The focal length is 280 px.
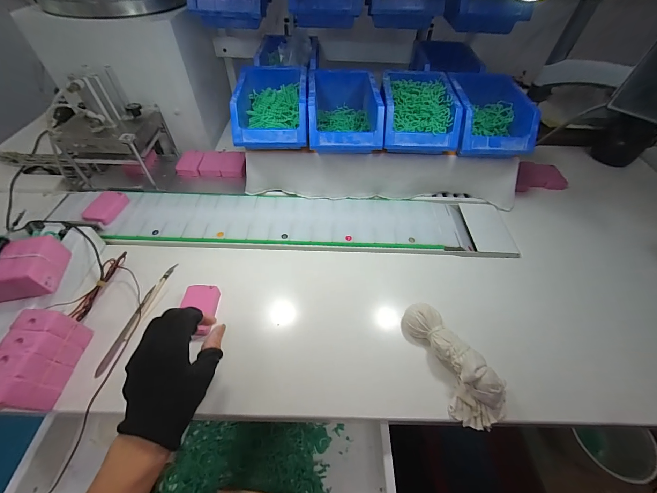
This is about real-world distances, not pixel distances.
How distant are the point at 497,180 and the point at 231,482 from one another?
2.226 feet

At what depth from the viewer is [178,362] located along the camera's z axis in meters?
0.282

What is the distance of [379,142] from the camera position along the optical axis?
46.9 cm

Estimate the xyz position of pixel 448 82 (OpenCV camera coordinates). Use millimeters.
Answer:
(223, -303, 518)

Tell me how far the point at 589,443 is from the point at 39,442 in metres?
0.890

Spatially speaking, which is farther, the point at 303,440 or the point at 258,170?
the point at 258,170

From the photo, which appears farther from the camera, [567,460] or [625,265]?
[625,265]

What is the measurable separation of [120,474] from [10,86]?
122.8 cm

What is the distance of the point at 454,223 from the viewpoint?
1.782 feet

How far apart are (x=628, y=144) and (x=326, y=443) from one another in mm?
931

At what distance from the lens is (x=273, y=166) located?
536 mm

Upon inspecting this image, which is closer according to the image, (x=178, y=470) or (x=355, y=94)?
(x=178, y=470)

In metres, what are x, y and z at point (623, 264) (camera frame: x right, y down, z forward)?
(0.619, 0.038, 0.587)

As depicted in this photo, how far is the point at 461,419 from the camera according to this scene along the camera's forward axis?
1.100 ft

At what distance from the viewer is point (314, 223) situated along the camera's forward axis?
20.52 inches

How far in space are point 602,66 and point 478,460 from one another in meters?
0.904

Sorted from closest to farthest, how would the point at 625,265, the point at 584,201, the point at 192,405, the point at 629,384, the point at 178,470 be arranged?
the point at 192,405 → the point at 178,470 → the point at 629,384 → the point at 625,265 → the point at 584,201

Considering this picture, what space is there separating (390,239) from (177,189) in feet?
1.481

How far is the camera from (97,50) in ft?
1.736

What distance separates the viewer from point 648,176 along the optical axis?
0.664 m

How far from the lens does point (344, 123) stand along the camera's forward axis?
21.17 inches

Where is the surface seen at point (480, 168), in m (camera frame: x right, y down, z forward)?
(0.304, -0.156, 0.558)

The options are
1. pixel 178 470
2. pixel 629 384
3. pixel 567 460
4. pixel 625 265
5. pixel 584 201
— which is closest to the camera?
pixel 178 470
